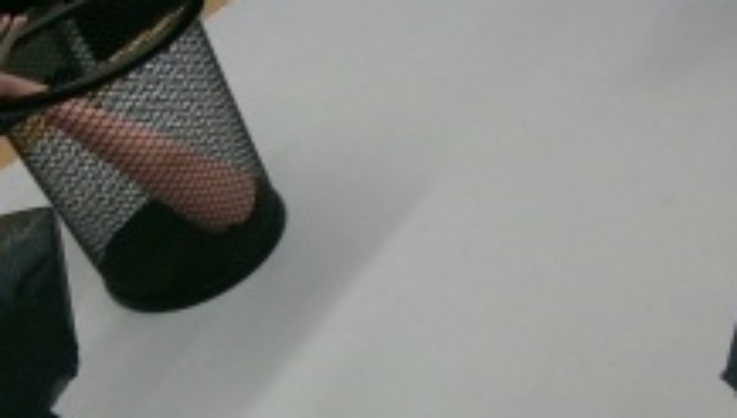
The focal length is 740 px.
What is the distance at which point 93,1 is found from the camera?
0.29 meters

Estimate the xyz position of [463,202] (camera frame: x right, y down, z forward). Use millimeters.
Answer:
(37, -2, 292)

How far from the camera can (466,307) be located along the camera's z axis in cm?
24.6

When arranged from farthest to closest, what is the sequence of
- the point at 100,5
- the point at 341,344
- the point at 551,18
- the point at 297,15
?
the point at 297,15 > the point at 551,18 > the point at 100,5 > the point at 341,344

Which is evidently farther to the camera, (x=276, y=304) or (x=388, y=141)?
(x=388, y=141)

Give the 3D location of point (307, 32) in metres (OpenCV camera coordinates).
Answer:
(-0.039, -0.109, 0.471)

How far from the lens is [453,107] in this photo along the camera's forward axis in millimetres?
352

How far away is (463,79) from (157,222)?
0.17m

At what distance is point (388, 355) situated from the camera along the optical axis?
0.24 m

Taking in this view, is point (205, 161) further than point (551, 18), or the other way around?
point (551, 18)

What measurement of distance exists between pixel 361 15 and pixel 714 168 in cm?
25.7

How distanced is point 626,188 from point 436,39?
0.17 meters

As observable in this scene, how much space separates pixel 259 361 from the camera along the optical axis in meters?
0.25

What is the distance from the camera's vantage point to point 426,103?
36.0 centimetres

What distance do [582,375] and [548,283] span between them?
40 mm

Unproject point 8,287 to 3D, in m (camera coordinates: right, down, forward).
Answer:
(-0.040, 0.009, 0.081)

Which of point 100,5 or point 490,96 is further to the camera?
point 490,96

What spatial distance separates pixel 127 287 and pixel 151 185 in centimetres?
5.3

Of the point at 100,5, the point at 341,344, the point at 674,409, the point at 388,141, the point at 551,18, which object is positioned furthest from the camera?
the point at 551,18

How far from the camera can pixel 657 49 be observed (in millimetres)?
342

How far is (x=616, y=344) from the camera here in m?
0.22

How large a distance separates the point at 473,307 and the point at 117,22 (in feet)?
0.58

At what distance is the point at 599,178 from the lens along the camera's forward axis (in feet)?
0.92
